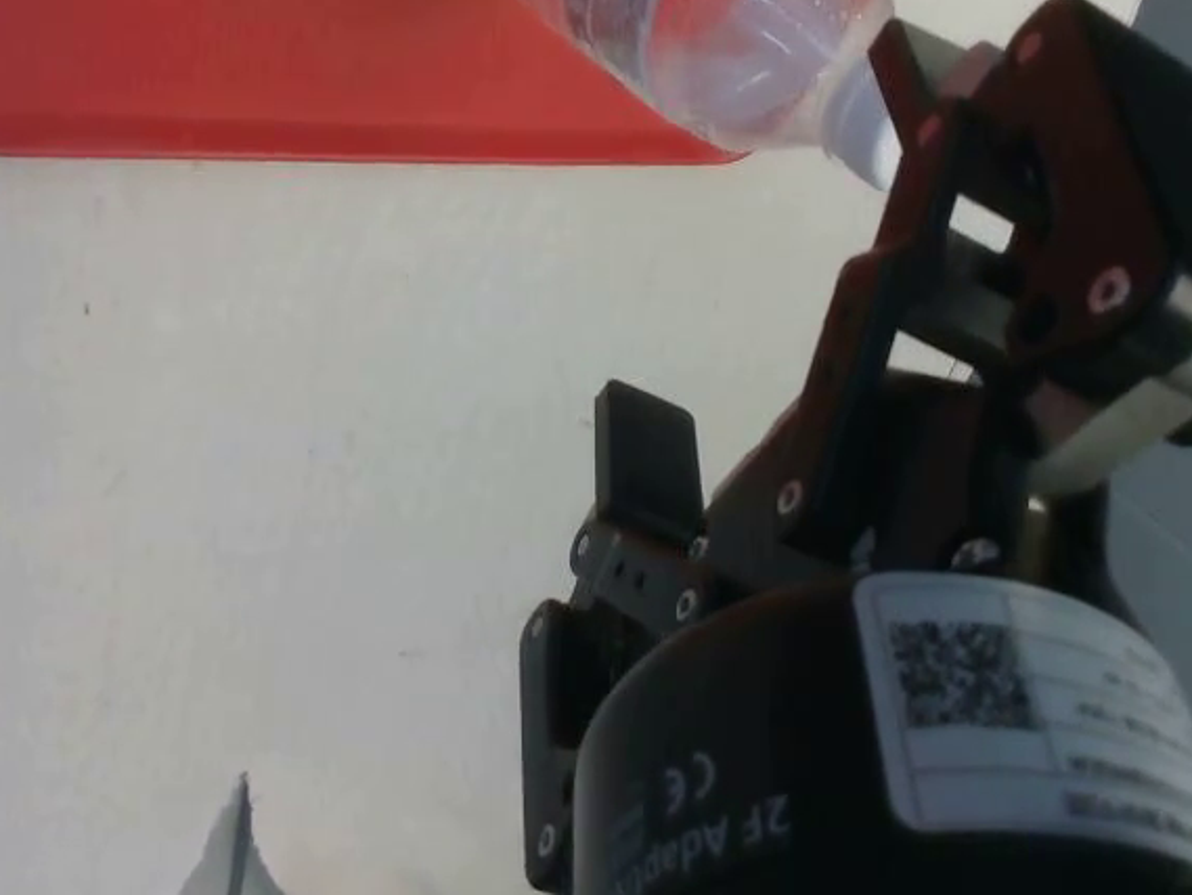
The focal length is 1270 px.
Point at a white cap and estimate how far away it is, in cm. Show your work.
Position in the image: (857, 131)
Edge pixels: (840, 86), (876, 186)
Apparent size = √((876 − 840)² + (186 − 86)²) = 106 px
Physical size ≈ 2.7 cm
Depth = focal length × physical size ÷ apparent size = 1270 × 2.7 ÷ 106 = 32.3 cm
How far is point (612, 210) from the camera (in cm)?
57.3
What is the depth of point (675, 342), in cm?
64.7
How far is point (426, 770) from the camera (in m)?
0.755
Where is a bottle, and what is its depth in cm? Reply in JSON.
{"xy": [738, 5], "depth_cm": 32.2}
